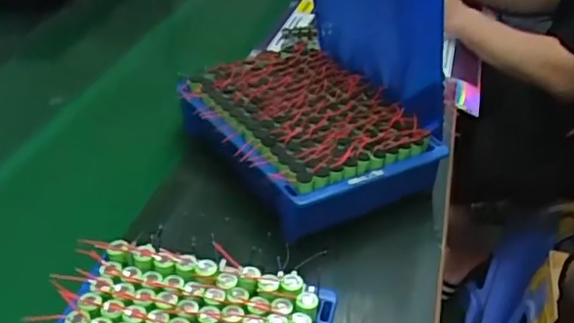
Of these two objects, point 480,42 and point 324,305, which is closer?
point 324,305

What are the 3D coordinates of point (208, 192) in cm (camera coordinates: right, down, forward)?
(-9.2, 3.6, 71.8)

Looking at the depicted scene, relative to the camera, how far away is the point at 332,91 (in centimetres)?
78.2

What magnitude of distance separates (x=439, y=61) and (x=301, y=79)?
17.7 cm

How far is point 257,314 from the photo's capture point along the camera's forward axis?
0.48 meters

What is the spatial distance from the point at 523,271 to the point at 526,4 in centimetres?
57.8

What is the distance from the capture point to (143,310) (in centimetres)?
47.6

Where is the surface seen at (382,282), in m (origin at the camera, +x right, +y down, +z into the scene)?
(0.099, 0.125, 0.635)

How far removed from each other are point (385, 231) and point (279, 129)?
16.7 centimetres

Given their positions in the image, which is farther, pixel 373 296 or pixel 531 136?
pixel 531 136

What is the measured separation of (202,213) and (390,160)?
0.717ft

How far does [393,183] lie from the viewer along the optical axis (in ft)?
2.25

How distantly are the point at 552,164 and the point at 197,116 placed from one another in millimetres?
705

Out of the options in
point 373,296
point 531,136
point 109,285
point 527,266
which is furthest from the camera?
point 527,266

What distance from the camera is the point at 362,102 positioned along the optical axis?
756 mm

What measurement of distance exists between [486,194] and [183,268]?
79.6cm

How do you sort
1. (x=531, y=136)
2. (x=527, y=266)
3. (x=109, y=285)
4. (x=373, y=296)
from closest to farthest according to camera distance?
(x=109, y=285), (x=373, y=296), (x=531, y=136), (x=527, y=266)

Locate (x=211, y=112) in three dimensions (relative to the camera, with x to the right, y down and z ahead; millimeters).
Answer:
(-92, -60, 743)

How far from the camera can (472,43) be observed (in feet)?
3.61

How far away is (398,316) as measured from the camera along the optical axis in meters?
0.60

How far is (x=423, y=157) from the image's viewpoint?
69.4 cm

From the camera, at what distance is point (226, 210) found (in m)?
0.70

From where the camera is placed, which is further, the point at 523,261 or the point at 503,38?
the point at 523,261
